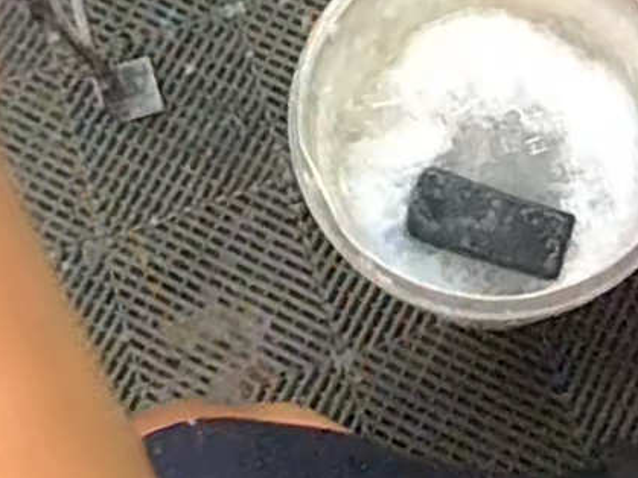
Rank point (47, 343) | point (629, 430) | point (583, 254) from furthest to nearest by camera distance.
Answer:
point (629, 430)
point (583, 254)
point (47, 343)

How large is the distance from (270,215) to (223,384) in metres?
0.179

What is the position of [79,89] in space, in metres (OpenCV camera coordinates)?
(-0.247, -0.160, 1.053)

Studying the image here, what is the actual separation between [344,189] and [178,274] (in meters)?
0.267

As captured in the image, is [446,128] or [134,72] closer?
[446,128]

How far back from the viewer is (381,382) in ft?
3.094

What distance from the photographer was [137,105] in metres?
1.040

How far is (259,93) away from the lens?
3.386 ft

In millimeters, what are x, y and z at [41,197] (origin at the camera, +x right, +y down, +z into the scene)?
(-280, -44, 1037)

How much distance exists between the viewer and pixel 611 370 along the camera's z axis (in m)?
0.900

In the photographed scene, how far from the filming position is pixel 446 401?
0.930m

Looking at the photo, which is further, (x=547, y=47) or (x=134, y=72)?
(x=134, y=72)

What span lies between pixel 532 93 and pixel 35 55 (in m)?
0.549

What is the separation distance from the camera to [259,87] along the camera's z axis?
103.4 cm

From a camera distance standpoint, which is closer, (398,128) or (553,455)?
(398,128)

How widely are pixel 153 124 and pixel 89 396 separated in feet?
2.311

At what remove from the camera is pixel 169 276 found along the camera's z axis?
3.302 ft

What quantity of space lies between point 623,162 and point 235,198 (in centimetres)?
41.7

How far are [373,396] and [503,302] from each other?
32.7cm

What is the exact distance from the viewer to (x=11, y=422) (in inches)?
13.45

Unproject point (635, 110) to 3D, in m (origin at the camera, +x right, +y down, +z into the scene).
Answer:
(0.274, -0.112, 0.776)

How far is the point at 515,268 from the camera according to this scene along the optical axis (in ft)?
2.580

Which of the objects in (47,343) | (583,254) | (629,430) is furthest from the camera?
(629,430)
